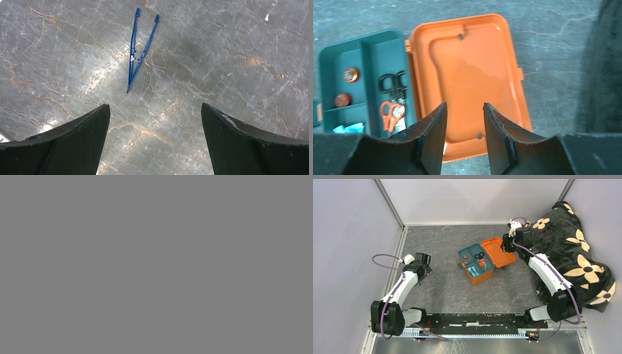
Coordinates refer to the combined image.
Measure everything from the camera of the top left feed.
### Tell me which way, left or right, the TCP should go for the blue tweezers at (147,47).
Left

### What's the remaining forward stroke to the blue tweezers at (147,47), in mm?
Around 90 mm

